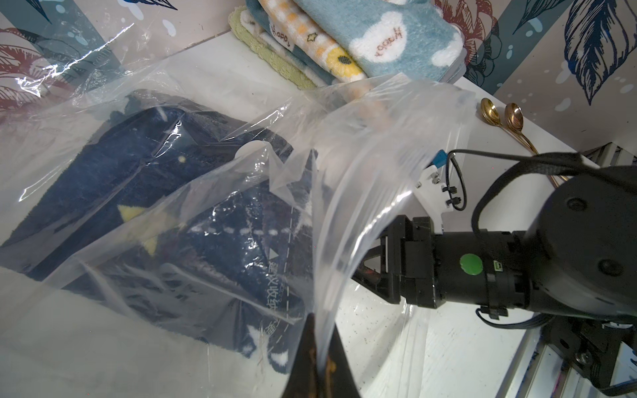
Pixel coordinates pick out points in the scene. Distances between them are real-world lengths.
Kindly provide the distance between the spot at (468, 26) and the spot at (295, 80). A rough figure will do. 415 millimetres
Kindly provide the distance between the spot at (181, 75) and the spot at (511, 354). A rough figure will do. 625 millimetres
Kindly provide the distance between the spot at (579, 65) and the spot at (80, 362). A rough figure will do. 839 millimetres
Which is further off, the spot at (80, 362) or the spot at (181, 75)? the spot at (181, 75)
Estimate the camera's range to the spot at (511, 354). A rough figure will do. 265 millimetres
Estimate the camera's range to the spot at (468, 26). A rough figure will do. 493 millimetres
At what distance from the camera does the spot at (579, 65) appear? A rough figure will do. 411 millimetres
